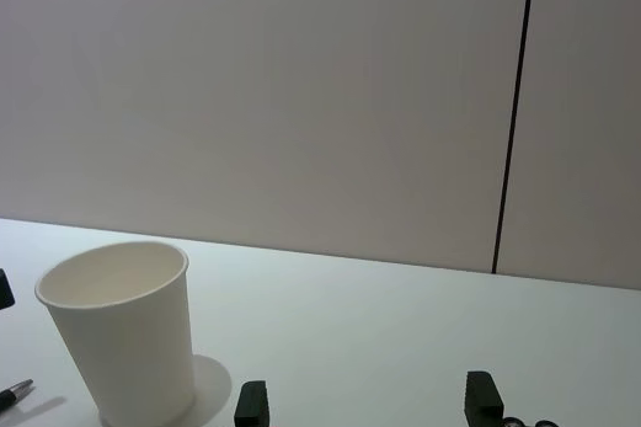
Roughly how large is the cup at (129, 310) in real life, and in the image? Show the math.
Real size ≈ 13.7 cm
Edges: (96, 247), (184, 416)
Apparent size = √((184 - 96)² + (416 - 247)²) = 191 px
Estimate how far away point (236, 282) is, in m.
0.515
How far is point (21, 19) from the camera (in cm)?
51.9
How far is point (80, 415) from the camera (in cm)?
35.4
